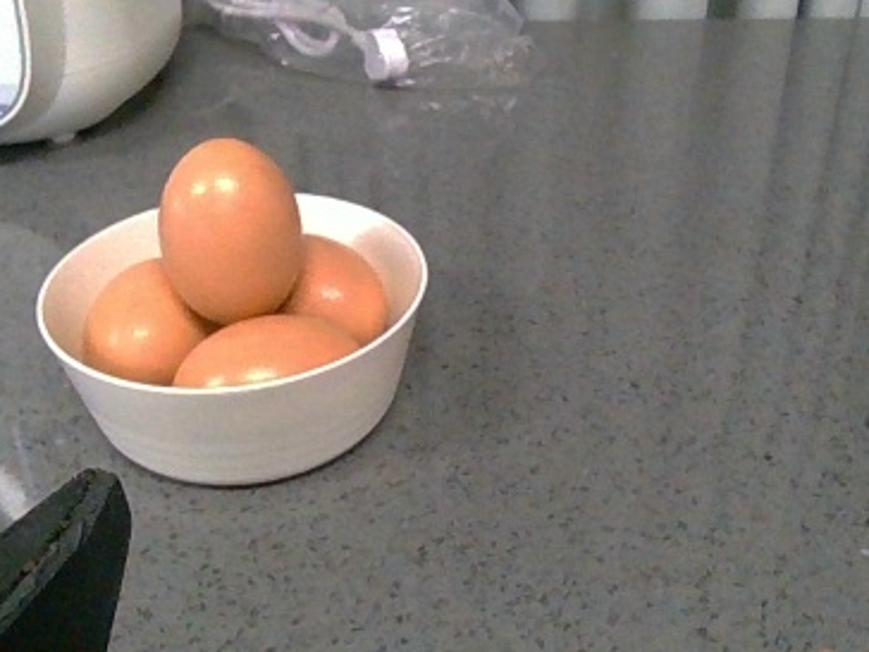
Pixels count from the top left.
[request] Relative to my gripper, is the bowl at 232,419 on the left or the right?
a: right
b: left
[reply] b
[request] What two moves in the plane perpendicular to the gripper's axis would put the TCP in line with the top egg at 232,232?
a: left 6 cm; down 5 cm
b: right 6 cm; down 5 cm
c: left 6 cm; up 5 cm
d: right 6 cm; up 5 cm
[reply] a
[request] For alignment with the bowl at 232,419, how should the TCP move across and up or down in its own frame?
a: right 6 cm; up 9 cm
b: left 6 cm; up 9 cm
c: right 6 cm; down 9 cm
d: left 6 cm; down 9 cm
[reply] d
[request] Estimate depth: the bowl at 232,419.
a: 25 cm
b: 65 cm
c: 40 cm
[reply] a
